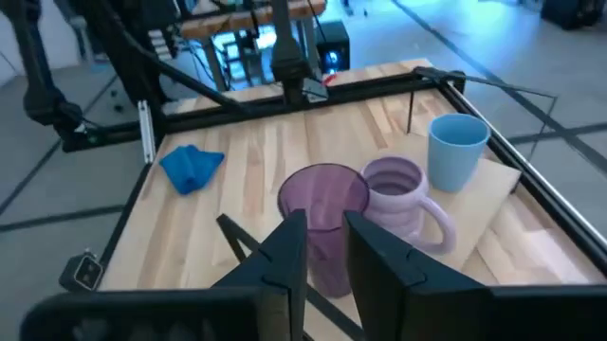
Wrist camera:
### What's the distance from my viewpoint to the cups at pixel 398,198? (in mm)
The depth is 347 mm.

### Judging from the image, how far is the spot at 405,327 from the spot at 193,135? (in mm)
Estimated: 803 mm.

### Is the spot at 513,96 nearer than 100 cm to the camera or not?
no

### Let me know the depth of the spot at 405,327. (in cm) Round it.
Roughly 6 cm from the viewpoint.

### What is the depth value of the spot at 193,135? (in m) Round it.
It's roughly 0.80 m from the lens.

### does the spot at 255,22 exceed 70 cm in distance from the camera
yes

